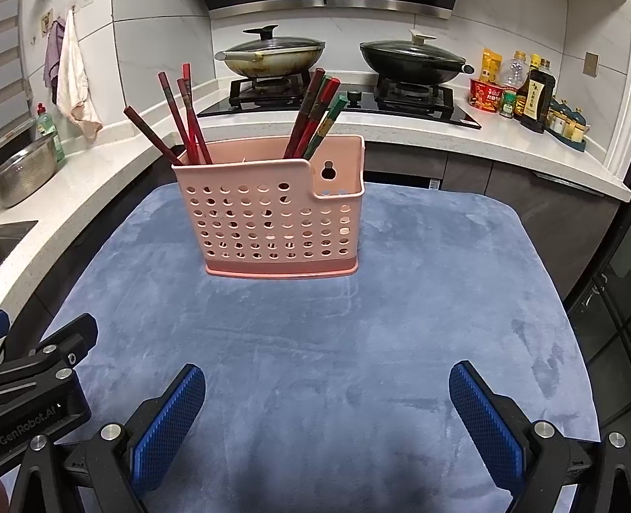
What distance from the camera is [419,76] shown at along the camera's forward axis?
27.71 inches

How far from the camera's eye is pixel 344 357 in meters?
0.270

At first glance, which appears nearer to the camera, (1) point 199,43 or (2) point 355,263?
(2) point 355,263

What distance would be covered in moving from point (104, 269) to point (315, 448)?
0.380 m

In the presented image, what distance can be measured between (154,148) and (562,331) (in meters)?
0.830

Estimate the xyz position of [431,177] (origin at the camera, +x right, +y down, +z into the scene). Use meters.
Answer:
(0.276, -0.194, 0.675)

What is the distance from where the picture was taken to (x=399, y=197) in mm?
470

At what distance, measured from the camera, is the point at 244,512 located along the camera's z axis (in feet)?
0.542

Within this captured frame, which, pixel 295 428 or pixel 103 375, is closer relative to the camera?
pixel 295 428

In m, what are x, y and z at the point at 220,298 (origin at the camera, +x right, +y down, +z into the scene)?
(-0.108, 0.046, 0.328)

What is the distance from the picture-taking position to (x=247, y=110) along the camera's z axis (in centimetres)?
72.6

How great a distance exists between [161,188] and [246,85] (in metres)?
0.519

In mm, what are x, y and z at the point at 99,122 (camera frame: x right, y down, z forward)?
(-617, -397, 642)

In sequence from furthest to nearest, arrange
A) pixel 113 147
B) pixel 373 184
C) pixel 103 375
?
pixel 113 147 > pixel 373 184 > pixel 103 375

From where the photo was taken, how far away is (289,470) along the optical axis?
19.3 cm

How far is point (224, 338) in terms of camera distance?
28.8 centimetres

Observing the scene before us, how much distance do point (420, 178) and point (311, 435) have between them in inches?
24.83

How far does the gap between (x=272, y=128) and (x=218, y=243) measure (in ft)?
1.382

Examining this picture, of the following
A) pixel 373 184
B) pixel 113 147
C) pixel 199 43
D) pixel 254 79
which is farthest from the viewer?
pixel 199 43

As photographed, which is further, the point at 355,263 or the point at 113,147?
the point at 113,147

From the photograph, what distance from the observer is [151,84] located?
0.702 meters

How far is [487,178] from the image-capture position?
64.2 cm

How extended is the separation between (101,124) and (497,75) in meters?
1.344
